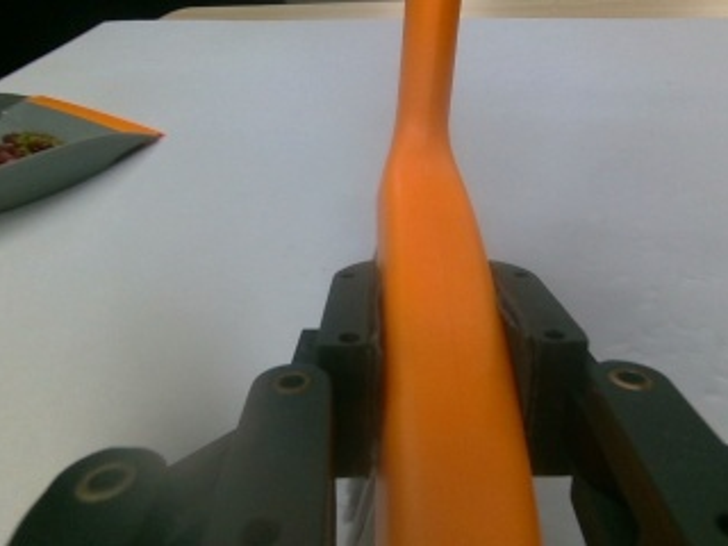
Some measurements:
**Question:** What's the depth of the point at column 260, row 274 in this frame?
**Answer:** I'd say 20.9 centimetres.

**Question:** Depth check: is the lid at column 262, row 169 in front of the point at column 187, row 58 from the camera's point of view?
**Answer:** No lid in view, so I can't say.

**Question:** Where in the image can you see an orange handle?
**Answer:** column 433, row 183

